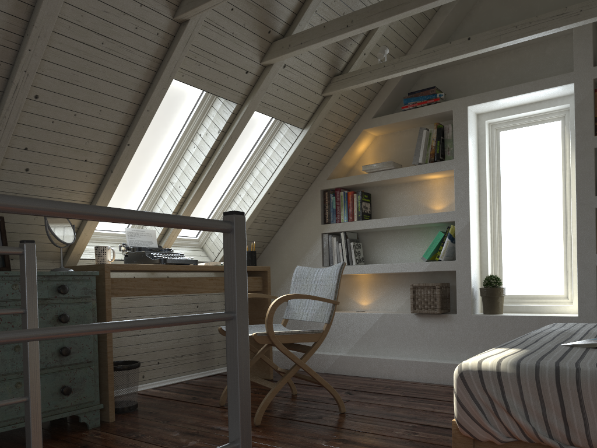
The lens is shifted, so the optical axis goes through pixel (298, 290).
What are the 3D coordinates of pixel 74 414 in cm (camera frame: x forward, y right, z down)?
(241, -105, 58)

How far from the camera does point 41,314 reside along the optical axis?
2290 millimetres

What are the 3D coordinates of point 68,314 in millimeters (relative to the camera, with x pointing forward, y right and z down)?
(2393, -1073, 112)

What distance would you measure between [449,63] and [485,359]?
2666 millimetres

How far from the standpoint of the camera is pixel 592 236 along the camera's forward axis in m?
2.87

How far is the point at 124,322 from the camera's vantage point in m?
0.79

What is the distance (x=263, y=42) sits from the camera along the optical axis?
2.68 meters

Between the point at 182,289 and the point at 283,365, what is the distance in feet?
4.35

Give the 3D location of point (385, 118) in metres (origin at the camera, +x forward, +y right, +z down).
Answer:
(3.59, 0.61, -1.21)

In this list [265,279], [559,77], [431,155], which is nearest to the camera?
[559,77]

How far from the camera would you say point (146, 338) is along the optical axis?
11.3 ft

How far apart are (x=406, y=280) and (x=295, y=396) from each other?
4.16 ft

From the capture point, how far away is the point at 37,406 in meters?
1.47

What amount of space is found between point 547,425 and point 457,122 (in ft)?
8.12

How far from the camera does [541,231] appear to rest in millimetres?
3352

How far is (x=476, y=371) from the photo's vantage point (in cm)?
142

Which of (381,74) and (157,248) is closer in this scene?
(381,74)

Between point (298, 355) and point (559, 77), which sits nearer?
point (559, 77)

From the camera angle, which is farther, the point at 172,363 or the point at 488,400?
the point at 172,363

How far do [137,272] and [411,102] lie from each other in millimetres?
2161

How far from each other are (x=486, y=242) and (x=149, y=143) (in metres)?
2.23

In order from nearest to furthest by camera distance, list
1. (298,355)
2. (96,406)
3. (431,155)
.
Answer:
(96,406) → (431,155) → (298,355)

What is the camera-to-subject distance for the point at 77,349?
243 centimetres
